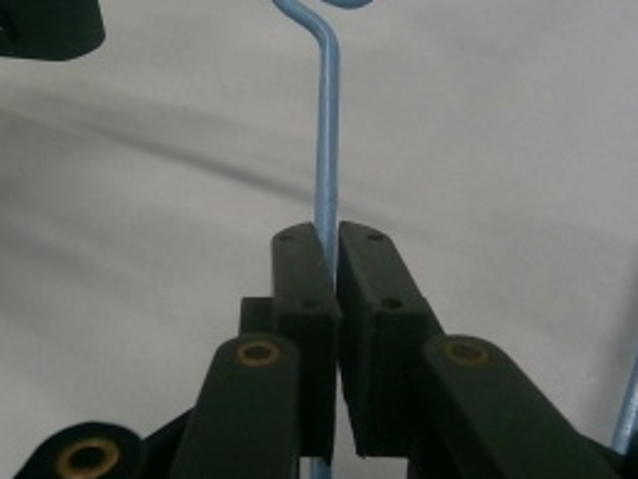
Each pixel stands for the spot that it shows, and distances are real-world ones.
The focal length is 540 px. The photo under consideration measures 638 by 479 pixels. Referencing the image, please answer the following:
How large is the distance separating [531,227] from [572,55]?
0.195ft

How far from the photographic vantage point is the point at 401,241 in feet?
0.550

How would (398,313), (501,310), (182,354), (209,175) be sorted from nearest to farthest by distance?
1. (398,313)
2. (501,310)
3. (182,354)
4. (209,175)

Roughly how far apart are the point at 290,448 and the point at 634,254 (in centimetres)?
13.0

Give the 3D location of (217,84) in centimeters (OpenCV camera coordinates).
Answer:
(-4.1, -6.2, 21.1)

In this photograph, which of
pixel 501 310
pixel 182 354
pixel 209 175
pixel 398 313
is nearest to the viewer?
pixel 398 313

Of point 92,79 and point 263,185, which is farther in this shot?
point 92,79

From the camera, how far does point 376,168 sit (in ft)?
0.587

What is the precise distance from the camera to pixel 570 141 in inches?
6.48

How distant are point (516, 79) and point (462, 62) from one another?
19 mm

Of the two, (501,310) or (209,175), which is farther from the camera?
(209,175)

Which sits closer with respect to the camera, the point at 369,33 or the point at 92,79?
the point at 369,33

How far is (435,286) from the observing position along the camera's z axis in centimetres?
16.0

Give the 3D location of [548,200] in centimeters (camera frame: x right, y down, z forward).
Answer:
(6.6, -1.1, 16.0)

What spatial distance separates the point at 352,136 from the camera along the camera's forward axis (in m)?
0.186

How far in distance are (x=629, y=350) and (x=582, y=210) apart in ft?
0.131

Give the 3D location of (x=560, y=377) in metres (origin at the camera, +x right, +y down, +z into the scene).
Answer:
(0.062, 0.036, 0.143)

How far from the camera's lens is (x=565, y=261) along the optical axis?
15.3 cm

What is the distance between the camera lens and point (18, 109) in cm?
23.9

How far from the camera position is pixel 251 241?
0.597 feet

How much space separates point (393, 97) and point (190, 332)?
10.6 cm

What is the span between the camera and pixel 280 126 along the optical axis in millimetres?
195

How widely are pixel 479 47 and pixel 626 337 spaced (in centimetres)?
10.2
